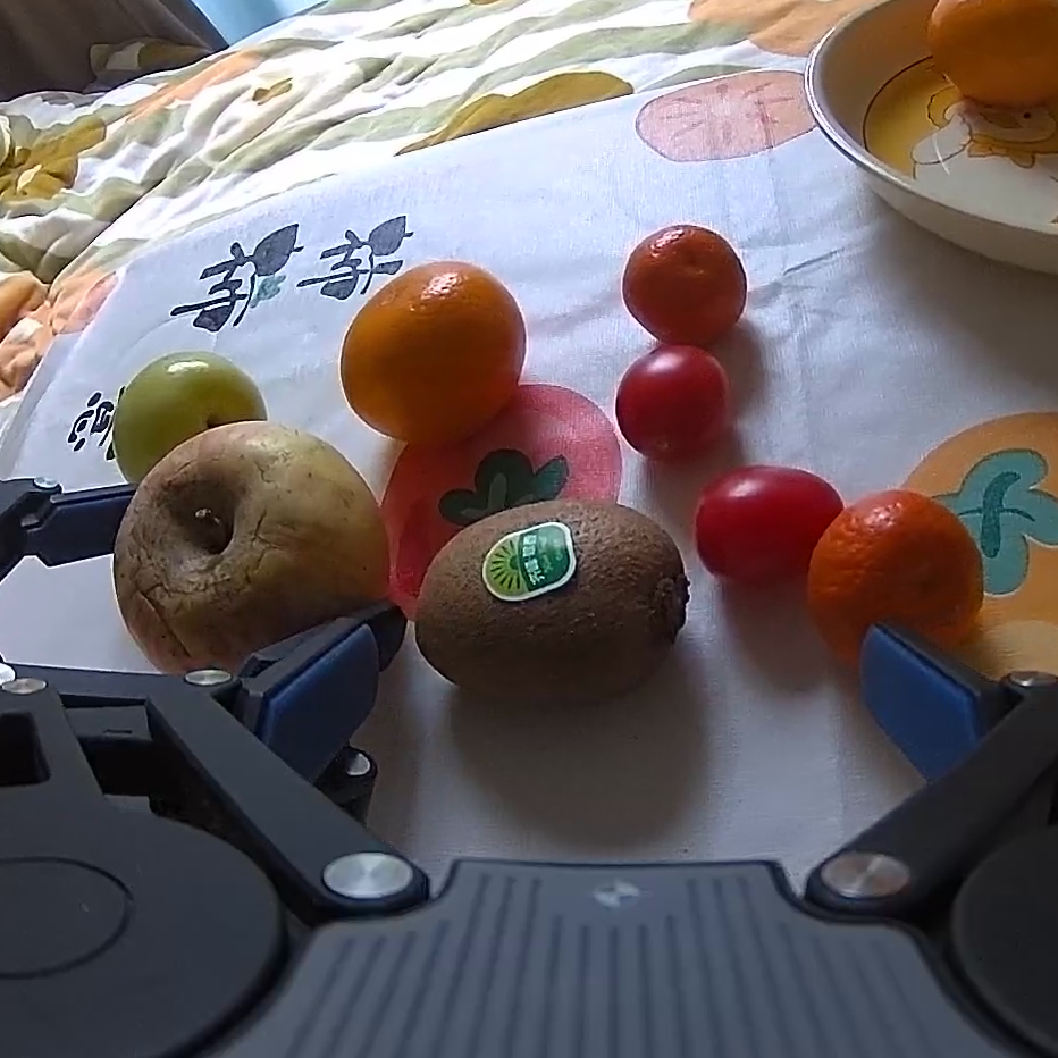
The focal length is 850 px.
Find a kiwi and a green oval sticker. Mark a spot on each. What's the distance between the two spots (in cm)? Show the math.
Kiwi: pixel (547, 615), depth ≈ 17.2 cm
Green oval sticker: pixel (535, 559), depth ≈ 17.9 cm
Gap across the image ≈ 1.1 cm
Depth gap = 17.9 − 17.2 = 0.7 cm
Distance = √(gap across the image² + depth gap²) = √(1.1² + 0.7²) = 1.3 cm
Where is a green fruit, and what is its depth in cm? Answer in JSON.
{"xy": [182, 395], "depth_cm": 24.6}
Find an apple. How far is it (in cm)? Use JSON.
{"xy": [251, 538], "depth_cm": 18.1}
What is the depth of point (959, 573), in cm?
16.3
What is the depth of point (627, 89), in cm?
74.6
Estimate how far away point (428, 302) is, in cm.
24.0
